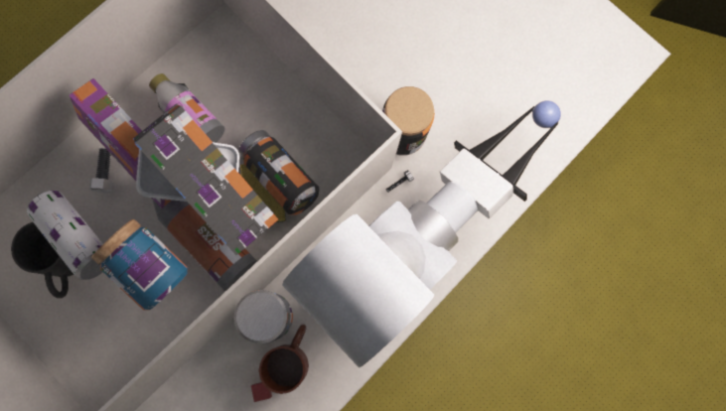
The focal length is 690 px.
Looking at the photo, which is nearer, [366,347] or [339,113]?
[366,347]

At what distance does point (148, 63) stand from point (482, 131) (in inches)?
21.78

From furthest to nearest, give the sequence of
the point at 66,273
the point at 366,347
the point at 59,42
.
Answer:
the point at 66,273, the point at 59,42, the point at 366,347

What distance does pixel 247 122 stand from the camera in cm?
111.0

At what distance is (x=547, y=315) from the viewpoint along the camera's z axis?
5.655 ft

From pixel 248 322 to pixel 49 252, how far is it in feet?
1.176

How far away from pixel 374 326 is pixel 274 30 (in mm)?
549

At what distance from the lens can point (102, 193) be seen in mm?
1086

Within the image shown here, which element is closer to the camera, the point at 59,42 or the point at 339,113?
the point at 59,42

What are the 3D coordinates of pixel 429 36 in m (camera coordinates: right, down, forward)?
(0.111, -0.283, 1.144)

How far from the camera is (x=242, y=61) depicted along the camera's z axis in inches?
44.36

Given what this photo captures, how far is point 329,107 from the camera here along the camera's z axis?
1111mm

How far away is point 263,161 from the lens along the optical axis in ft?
3.326

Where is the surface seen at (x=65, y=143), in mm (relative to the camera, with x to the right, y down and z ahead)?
(-477, -100, 1098)

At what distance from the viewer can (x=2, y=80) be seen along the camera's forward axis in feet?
5.886

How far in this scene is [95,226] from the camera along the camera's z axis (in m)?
1.078

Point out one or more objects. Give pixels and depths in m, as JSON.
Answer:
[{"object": "jar", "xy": [410, 117], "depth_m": 0.985}, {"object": "ball", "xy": [546, 114], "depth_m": 0.943}, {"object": "cube", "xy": [260, 392], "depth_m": 1.021}, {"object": "bolt", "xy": [101, 174], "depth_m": 1.066}]

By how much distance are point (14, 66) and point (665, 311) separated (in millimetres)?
1797
